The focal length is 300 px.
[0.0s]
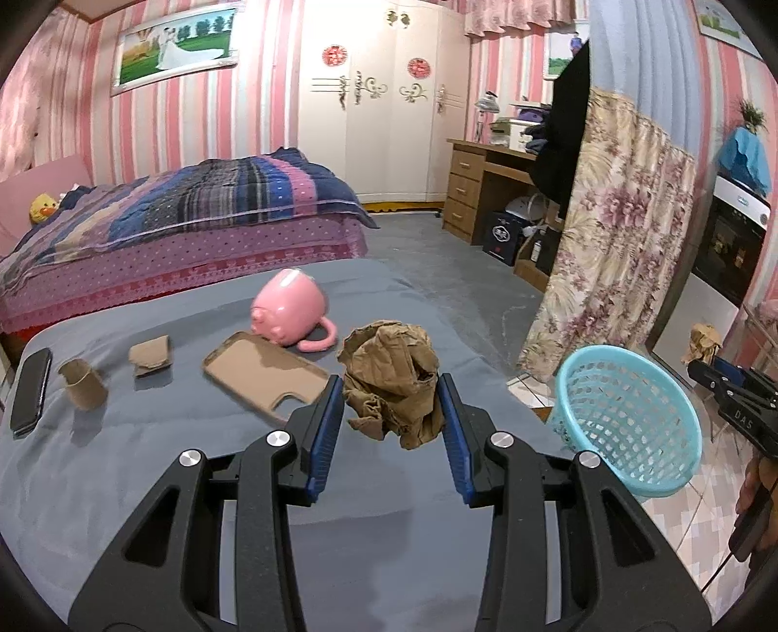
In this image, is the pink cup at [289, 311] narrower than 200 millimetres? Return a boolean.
True
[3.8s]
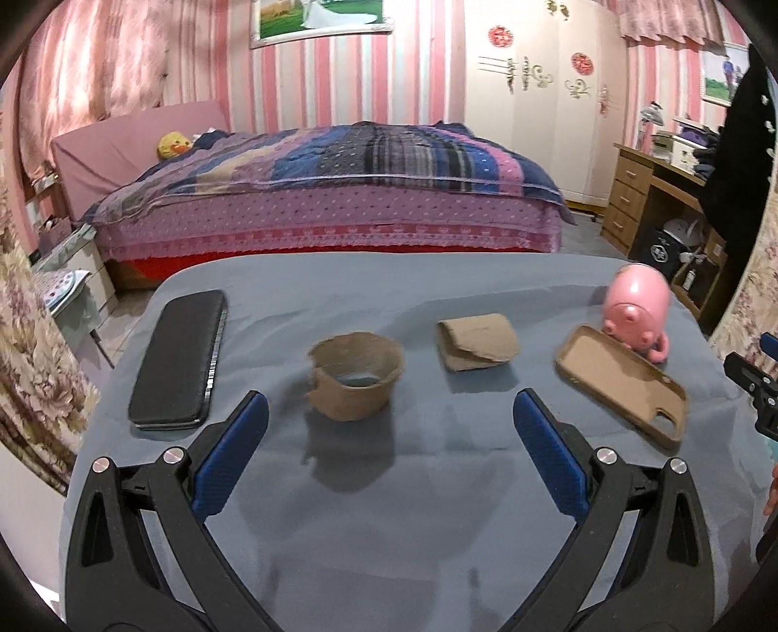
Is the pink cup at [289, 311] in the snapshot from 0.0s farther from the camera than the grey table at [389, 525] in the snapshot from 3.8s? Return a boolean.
True
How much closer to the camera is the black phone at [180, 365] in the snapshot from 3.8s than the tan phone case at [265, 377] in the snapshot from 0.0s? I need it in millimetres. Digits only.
88
